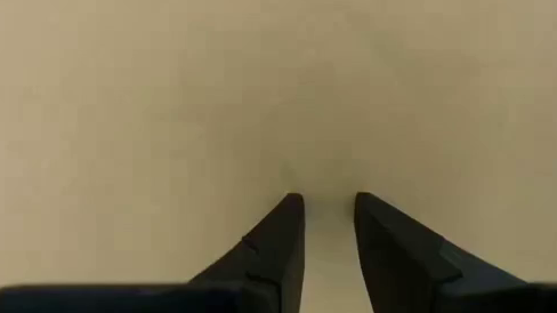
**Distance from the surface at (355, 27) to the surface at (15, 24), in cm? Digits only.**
9.3

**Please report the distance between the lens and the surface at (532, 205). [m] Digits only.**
0.114

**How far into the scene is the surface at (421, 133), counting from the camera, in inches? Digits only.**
4.3

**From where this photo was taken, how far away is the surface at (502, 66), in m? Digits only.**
0.106

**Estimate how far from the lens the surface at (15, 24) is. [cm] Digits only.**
10.3

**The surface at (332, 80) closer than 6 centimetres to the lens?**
No.

